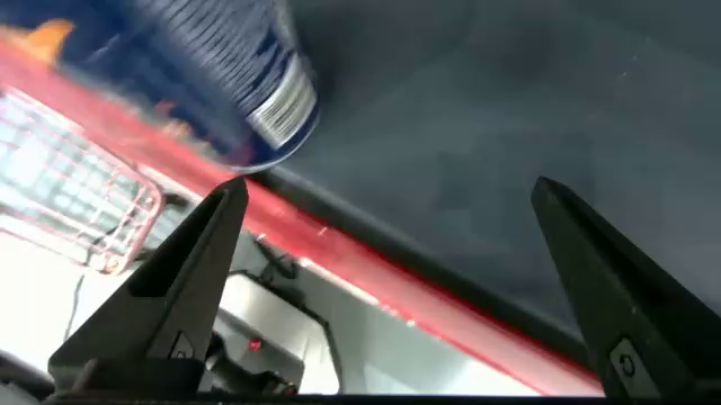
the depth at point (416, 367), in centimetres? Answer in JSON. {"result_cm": 101.0}
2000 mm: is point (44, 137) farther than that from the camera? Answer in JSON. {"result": false}
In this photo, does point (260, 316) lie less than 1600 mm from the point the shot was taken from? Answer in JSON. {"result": true}
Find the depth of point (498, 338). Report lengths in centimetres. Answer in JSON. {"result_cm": 15.1}
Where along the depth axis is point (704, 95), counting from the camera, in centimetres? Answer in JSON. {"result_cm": 16.0}
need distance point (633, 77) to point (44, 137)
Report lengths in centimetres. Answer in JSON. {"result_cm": 145.7}
